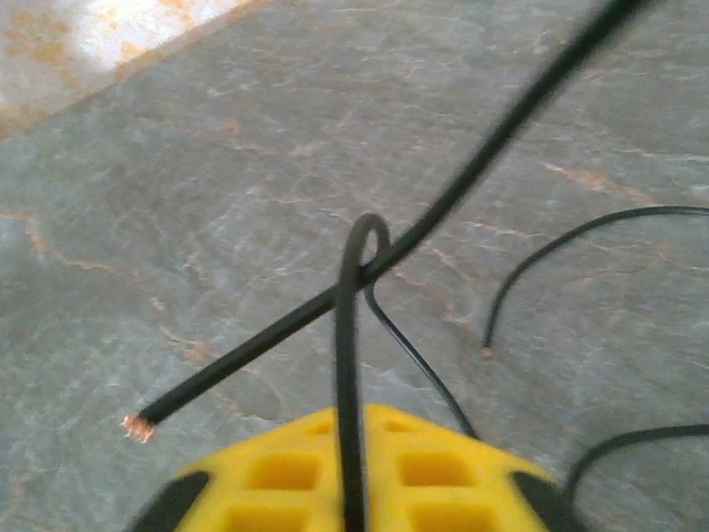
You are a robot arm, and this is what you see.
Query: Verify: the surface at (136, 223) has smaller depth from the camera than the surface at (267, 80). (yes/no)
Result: Yes
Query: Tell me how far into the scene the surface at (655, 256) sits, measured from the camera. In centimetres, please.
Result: Depth: 18.2 cm.
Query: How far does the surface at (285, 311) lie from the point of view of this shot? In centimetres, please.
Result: About 20.7 cm.
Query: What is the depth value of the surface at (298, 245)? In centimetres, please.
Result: Looks like 23.1 cm.
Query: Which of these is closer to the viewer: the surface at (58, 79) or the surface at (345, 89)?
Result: That's the surface at (345, 89).
